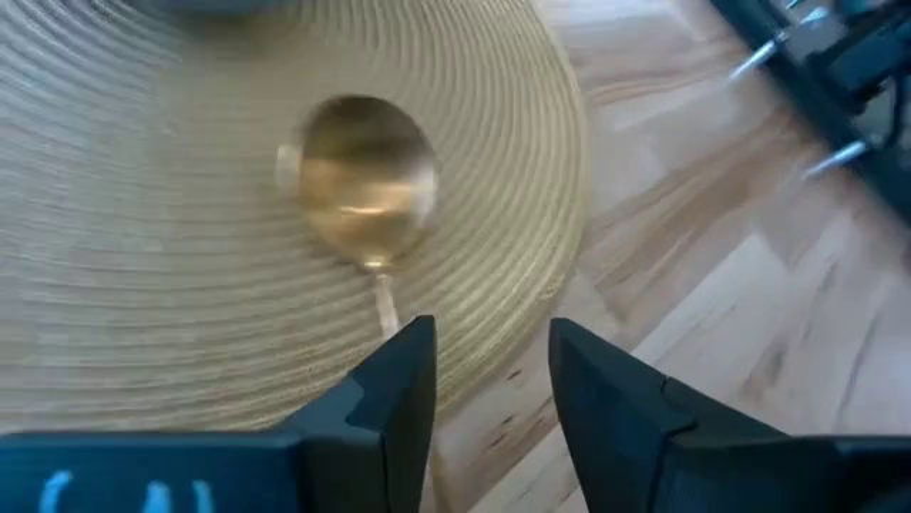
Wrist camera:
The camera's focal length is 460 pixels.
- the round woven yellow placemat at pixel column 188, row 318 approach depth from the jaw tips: 0.4in
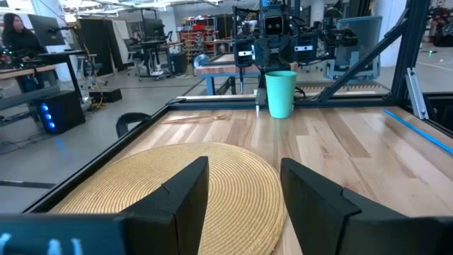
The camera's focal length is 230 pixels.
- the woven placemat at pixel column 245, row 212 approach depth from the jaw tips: 6.6in
